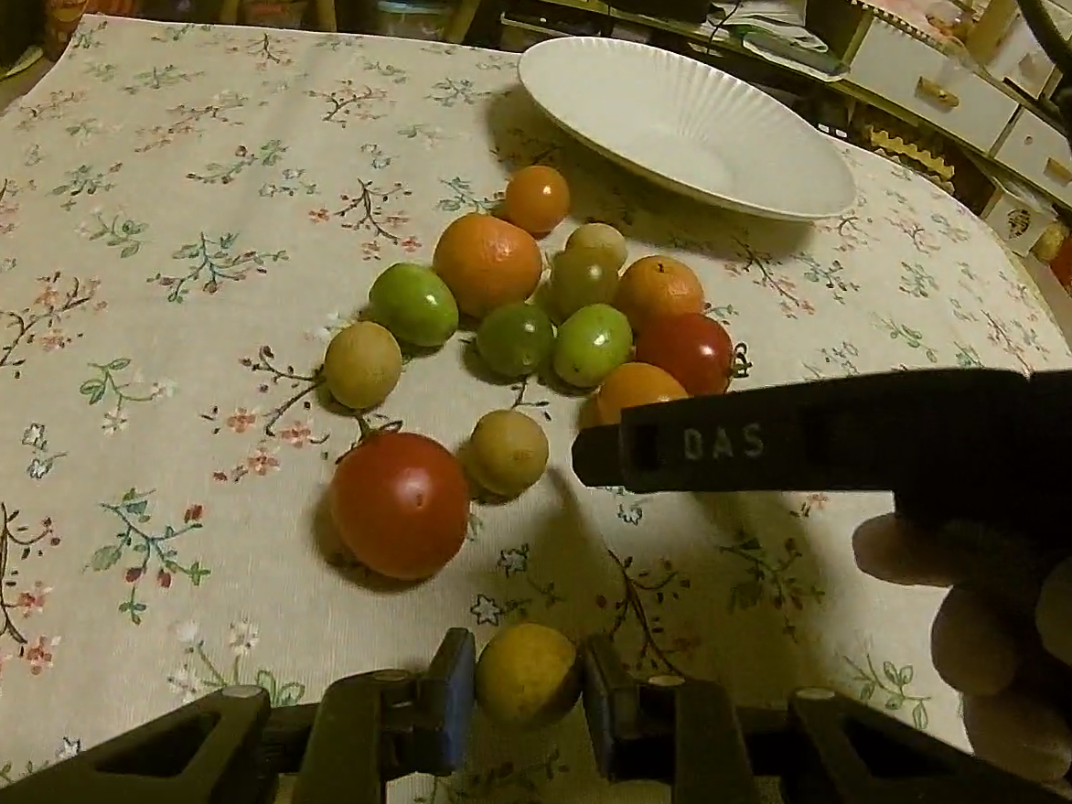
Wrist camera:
> In terms of real-world dimensions, which object is larger, the small tan round fruit located at [361, 362] or the red tomato located at [397, 495]? Return JSON.
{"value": "red tomato"}
> Which horizontal direction does the small tan round fruit located at [361, 362] take toward the large white ribbed plate located at [681, 123] in this image, right or left? Return JSON.
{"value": "right"}
> Going by the photo, to move the large white ribbed plate located at [681, 123] to where the red tomato located at [397, 495] is, would you go right or left? Return JSON.
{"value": "left"}
> With the small tan round fruit located at [361, 362] as the reference, is the red tomato located at [397, 495] down or up on screen? Return JSON.
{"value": "down"}
> Toward which side of the frame must the flowery cloth located at [81, 437] be moved to get to the red tomato located at [397, 495]? Say left or right. Return JSON.
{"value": "right"}
> On screen, must the red tomato located at [397, 495] move down or up to reach the large white ribbed plate located at [681, 123]? Return JSON.
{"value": "up"}
> In camera depth, does carrying the small tan round fruit located at [361, 362] to the large white ribbed plate located at [681, 123] take it farther from the lens or closer to the lens? Return JSON.
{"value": "farther"}
